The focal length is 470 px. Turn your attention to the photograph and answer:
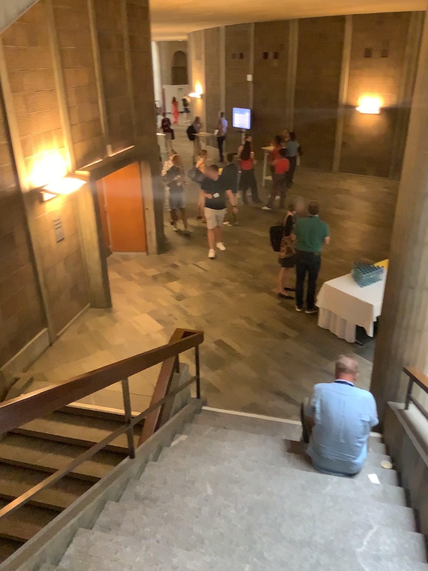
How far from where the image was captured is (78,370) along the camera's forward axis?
254 centimetres

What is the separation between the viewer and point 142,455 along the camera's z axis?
3.58m

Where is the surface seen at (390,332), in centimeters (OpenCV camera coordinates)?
(172, 52, 461)

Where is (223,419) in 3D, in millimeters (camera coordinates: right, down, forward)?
(99, 1407, 4754)

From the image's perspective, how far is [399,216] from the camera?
14.1ft

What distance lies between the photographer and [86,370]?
2.56 m

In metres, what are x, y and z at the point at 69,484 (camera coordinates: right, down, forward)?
(-0.85, 1.21, 2.81)

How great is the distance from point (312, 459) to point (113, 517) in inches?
67.8

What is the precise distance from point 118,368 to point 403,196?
2921 mm

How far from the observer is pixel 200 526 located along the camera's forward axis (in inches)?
110

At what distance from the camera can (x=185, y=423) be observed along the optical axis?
4.52m

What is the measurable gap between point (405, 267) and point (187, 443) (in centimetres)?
249

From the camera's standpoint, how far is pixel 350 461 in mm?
3697

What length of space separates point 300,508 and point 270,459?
0.79 meters

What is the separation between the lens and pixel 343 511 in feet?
10.2

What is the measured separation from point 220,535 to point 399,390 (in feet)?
8.06

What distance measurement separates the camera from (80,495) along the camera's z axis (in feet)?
8.99
